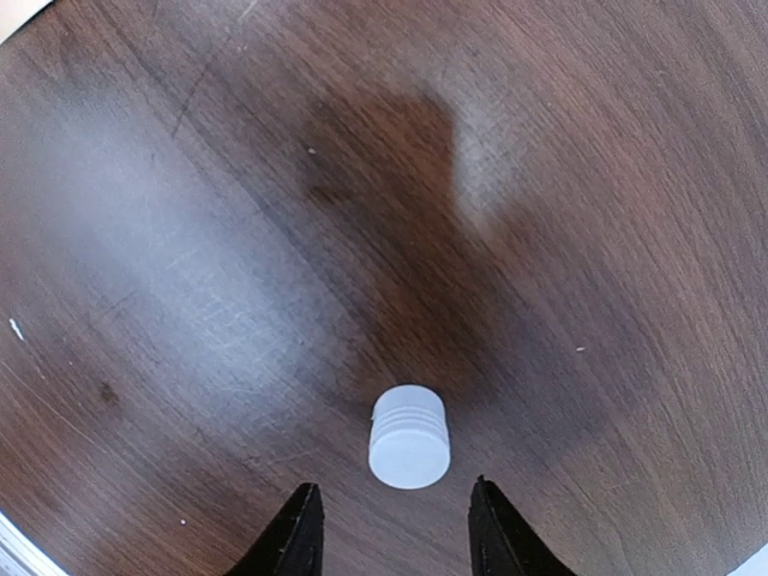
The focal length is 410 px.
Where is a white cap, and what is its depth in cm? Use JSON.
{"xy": [409, 450], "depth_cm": 9.1}
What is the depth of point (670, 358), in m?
0.103
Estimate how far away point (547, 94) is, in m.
0.085
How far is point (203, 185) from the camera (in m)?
0.094
